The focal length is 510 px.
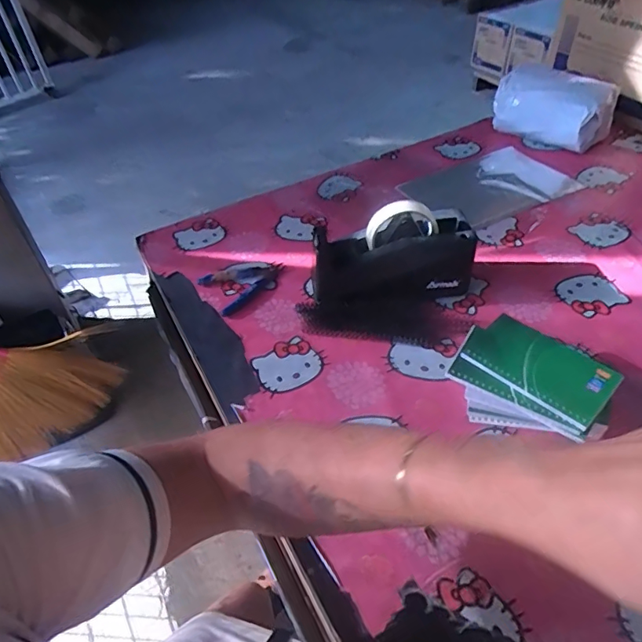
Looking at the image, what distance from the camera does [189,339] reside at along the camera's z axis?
2.217 ft

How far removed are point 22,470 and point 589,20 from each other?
4.006 feet

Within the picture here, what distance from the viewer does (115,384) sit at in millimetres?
1497

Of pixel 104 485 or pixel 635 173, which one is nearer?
pixel 104 485

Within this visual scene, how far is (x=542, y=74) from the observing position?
0.956 m

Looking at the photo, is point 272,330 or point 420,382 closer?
point 420,382

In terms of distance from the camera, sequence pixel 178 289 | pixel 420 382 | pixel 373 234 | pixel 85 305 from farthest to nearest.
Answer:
pixel 85 305 → pixel 178 289 → pixel 373 234 → pixel 420 382

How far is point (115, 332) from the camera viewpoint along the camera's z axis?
1.480 m

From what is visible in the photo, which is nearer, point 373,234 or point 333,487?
point 333,487

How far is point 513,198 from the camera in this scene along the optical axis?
84.8 centimetres

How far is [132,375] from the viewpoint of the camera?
1.507 meters

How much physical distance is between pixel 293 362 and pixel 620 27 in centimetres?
93.4

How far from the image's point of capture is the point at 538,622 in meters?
0.408

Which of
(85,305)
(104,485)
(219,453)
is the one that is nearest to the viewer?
(104,485)

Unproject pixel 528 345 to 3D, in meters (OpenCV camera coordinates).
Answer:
(0.214, 0.025, 0.531)

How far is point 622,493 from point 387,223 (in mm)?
493

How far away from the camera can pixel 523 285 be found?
69.7 centimetres

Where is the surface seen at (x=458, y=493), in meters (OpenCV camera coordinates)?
(0.060, 0.076, 0.225)

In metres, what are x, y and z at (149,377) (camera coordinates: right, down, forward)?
(-0.519, 0.172, 1.520)

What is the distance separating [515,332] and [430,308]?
14.1cm

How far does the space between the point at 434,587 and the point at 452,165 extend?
2.468 ft

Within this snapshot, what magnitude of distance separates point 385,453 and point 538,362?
31.8 cm

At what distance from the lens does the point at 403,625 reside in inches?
16.15
